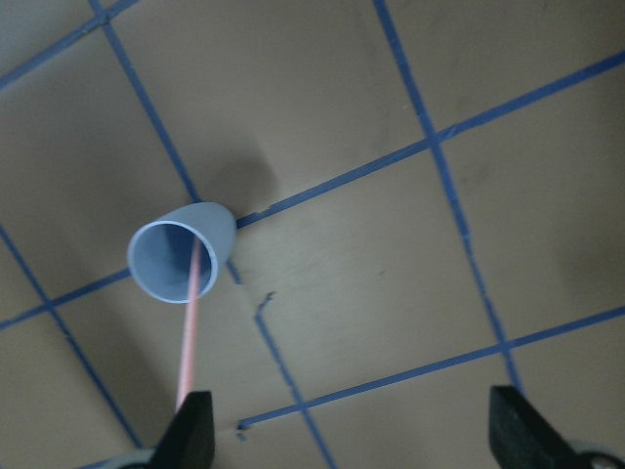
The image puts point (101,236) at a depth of 48 cm.
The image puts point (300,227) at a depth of 47 cm.
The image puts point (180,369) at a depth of 52 cm.
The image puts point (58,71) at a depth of 43 cm.
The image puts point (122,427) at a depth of 55 cm.
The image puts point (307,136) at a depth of 44 cm.
